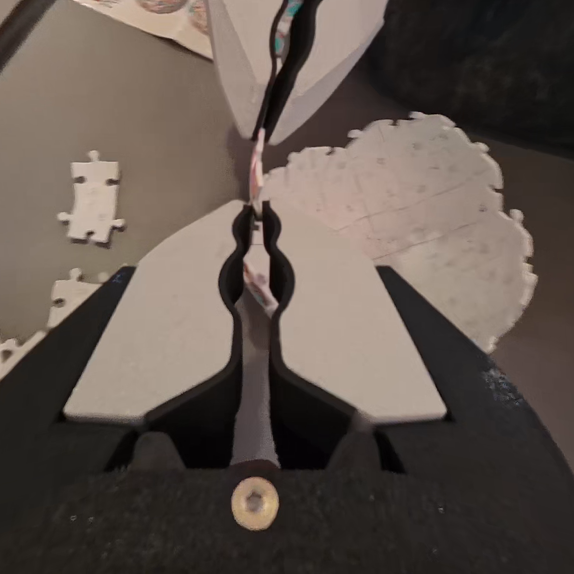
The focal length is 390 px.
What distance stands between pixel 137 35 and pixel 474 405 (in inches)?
13.53

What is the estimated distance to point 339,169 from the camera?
23.2 centimetres

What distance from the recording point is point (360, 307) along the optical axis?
0.086m

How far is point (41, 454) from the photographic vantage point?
59 mm

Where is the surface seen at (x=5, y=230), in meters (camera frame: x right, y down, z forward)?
(-0.169, -0.036, 0.218)

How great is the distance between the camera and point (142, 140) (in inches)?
10.10

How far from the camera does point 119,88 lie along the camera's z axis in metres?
0.264

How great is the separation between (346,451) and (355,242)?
209 mm

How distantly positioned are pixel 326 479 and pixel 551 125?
15.15 inches

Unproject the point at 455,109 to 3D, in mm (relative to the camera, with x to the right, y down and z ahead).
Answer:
(141, -154, 322)

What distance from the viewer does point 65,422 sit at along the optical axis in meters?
0.064

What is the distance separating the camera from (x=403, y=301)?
88 mm

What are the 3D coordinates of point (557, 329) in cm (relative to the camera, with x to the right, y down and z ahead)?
(18.8, 2.5, 29.4)

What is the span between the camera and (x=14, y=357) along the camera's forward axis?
199 millimetres

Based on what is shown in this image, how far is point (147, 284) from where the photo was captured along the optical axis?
8.8cm

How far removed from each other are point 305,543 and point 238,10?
12.7cm
